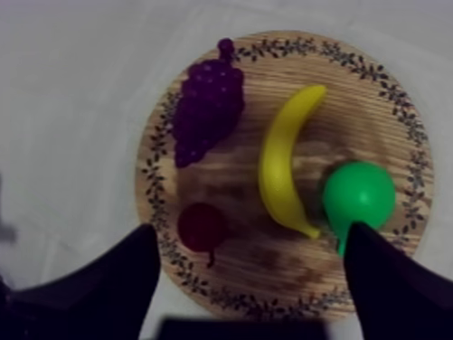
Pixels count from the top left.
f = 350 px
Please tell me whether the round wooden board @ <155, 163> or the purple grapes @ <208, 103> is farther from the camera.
round wooden board
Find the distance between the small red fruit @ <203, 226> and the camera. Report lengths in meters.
0.318
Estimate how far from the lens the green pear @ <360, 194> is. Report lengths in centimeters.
28.8
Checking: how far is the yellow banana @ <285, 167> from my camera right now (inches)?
12.6
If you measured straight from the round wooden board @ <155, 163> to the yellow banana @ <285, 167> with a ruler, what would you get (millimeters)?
138
